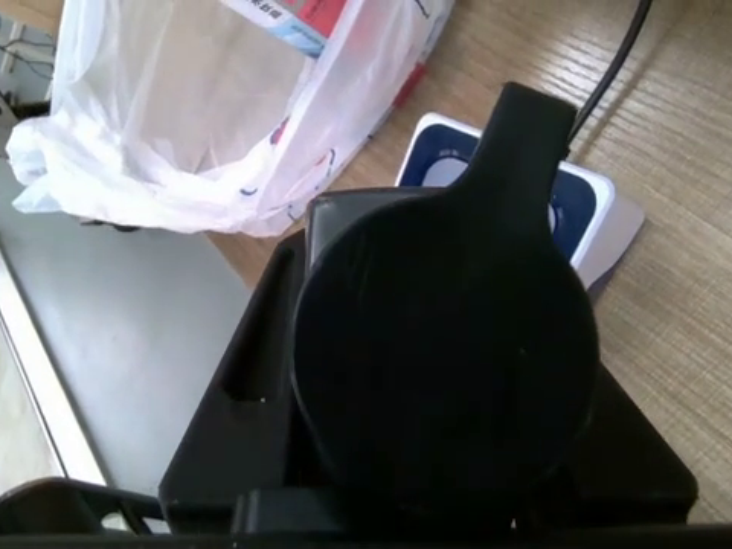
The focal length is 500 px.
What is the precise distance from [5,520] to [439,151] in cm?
54.2

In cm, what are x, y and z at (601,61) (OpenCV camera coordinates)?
(11.9, -10.7, 25.5)

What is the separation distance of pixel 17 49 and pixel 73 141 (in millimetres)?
2582

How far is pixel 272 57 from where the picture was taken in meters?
0.398

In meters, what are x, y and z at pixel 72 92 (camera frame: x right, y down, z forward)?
(-0.217, -0.135, 0.359)

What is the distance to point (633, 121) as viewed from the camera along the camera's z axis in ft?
0.805

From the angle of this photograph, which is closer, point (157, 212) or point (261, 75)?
point (157, 212)

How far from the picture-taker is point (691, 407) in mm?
224

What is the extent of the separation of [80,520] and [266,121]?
47.1 centimetres

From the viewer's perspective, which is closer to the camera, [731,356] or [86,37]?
[731,356]

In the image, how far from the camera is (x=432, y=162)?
23.7cm

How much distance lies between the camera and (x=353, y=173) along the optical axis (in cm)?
34.5

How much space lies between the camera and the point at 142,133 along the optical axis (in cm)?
40.3

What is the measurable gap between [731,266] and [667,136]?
6.5 centimetres

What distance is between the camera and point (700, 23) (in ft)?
0.748

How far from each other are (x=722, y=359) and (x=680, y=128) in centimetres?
10.4

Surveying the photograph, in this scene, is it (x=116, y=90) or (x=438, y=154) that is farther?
(x=116, y=90)

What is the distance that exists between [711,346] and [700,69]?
0.406 ft

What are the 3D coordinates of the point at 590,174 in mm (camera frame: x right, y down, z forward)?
(85, -38, 193)

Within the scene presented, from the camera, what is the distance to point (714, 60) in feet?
0.737

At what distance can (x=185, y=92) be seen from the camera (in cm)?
41.5
